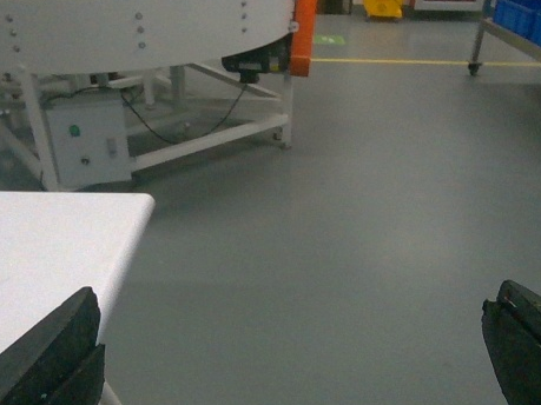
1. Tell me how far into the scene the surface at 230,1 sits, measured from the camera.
1551 mm
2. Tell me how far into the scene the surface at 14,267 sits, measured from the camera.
478 mm
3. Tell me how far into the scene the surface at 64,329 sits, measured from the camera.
85 mm
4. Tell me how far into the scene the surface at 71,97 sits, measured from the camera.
1604 mm
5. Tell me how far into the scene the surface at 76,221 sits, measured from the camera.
544 mm
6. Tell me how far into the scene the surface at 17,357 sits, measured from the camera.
78 mm
